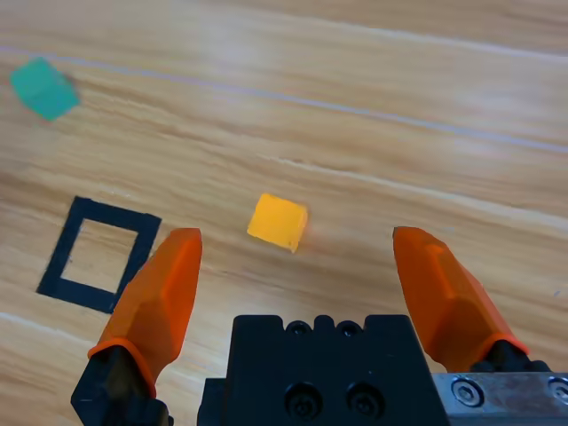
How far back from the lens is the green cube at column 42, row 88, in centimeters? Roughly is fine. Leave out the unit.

35

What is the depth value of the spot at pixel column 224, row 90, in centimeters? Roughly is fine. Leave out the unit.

37

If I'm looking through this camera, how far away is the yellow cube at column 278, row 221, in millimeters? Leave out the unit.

292

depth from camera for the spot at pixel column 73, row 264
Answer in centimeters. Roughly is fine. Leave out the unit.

34

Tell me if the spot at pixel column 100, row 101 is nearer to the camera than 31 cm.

Nope

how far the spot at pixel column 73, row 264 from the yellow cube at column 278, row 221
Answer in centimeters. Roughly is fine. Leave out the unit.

22

